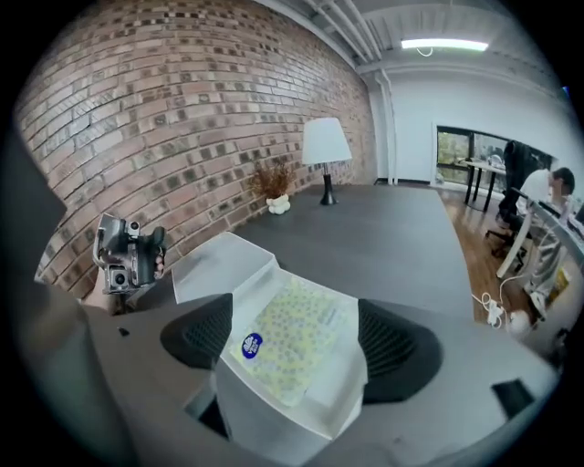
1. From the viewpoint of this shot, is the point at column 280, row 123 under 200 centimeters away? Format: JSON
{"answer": true}
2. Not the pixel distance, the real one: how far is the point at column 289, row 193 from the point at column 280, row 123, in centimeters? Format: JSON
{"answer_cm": 44.5}
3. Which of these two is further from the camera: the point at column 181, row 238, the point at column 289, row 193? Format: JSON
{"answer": "point at column 289, row 193"}
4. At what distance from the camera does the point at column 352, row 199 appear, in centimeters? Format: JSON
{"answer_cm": 63.1}
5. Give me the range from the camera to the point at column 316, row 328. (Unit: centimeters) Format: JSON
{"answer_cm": 12.5}
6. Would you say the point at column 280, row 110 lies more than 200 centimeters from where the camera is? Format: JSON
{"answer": false}
